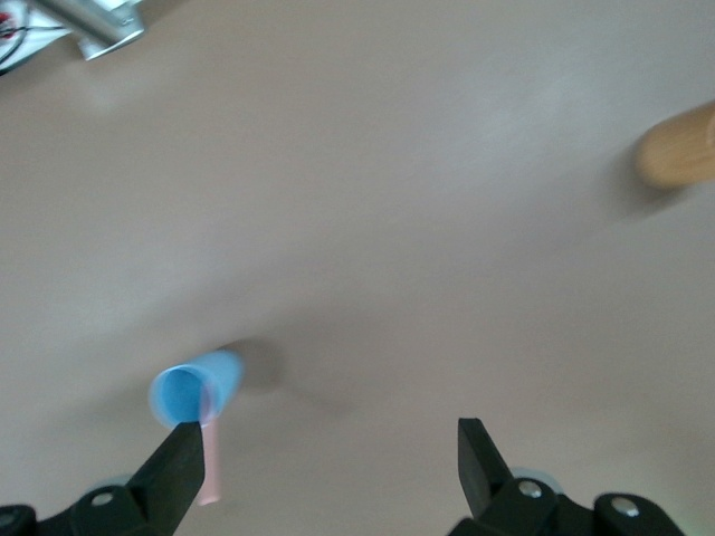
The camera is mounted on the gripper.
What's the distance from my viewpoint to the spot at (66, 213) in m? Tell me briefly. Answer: 0.596 m.
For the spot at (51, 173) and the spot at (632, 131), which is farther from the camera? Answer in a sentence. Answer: The spot at (51, 173), it's more distant.
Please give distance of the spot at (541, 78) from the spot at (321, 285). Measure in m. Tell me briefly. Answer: Somewhere around 0.372 m.
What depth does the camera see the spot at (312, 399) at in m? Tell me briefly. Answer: Roughly 0.592 m from the viewpoint.
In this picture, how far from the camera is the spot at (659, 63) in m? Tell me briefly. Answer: 0.501 m from the camera.
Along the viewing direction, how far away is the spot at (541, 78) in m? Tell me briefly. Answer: Estimated at 0.517 m.
